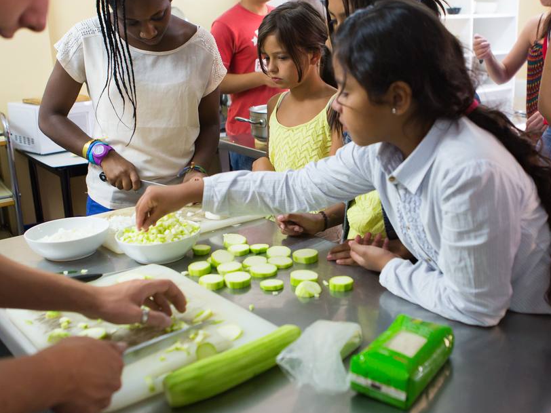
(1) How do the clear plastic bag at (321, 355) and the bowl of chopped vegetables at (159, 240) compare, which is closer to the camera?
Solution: The clear plastic bag, by the look of it.
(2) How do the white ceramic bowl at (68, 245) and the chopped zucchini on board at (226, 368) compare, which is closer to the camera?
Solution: The chopped zucchini on board, by the look of it.
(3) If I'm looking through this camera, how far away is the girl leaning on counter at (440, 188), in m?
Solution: It's 1.480 metres away.
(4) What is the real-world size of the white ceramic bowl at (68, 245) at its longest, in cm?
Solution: I'd guess 18.5 centimetres.
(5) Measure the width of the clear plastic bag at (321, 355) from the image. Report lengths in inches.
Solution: 5.4 inches
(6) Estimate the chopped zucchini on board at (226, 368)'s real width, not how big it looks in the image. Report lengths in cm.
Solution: Somewhere near 5.2 centimetres.
